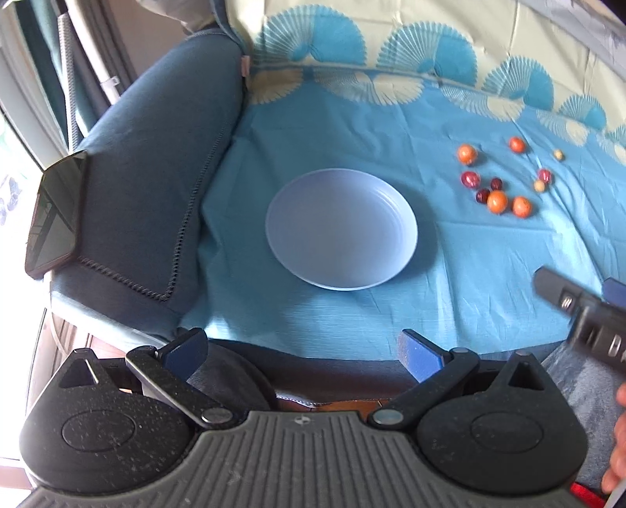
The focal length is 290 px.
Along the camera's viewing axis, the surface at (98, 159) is 27 cm out.
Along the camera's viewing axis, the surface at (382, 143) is 48 cm out.
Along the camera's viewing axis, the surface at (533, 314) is 31 cm out.
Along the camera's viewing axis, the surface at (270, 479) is 4 cm out.
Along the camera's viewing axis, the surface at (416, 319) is 32 cm out.
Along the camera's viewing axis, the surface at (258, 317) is 32 cm out.
